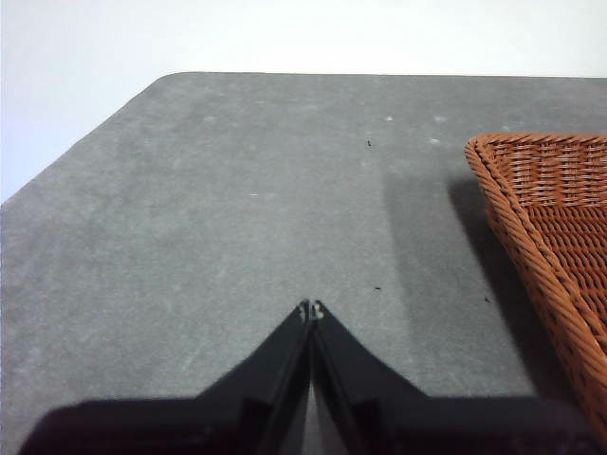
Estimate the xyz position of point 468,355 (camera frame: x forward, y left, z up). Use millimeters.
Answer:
(254, -92, -75)

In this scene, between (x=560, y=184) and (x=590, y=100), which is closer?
(x=560, y=184)

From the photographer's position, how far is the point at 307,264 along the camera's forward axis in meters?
0.322

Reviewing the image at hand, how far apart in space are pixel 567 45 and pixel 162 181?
642mm

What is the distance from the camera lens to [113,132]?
20.59 inches

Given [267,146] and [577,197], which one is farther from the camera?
[267,146]

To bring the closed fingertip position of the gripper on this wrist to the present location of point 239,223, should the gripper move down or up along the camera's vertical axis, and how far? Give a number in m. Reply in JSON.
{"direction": "up", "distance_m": 0.034}

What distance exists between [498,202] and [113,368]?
256 mm

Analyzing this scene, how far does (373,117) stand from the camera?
1.844 feet

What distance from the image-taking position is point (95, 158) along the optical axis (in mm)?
464

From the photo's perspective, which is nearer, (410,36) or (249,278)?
(249,278)

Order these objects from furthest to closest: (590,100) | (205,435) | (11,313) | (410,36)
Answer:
(410,36)
(590,100)
(11,313)
(205,435)

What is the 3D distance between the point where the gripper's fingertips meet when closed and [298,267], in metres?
0.196

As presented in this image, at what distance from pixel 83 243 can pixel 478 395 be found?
302 mm

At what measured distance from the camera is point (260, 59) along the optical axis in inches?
27.78

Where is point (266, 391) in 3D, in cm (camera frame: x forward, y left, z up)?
(8.0, 0.8, -3.0)

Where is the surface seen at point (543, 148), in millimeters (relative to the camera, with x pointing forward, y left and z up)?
(360, -194, 66)

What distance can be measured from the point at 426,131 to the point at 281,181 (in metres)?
0.208

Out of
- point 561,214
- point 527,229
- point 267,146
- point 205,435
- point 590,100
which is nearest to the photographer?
point 205,435

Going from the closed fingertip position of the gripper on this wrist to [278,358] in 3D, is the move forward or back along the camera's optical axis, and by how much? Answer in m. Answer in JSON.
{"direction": "back", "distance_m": 0.030}

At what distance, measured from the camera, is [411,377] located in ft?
0.795

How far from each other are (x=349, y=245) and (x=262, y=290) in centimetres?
8.2

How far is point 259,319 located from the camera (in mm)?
277

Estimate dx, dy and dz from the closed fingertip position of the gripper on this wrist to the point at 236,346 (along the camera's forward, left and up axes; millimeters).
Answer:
(137, 46, -42)

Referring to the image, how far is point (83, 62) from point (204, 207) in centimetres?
50.7

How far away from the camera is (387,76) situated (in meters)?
0.708

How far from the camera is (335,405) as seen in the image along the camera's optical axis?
0.087 m
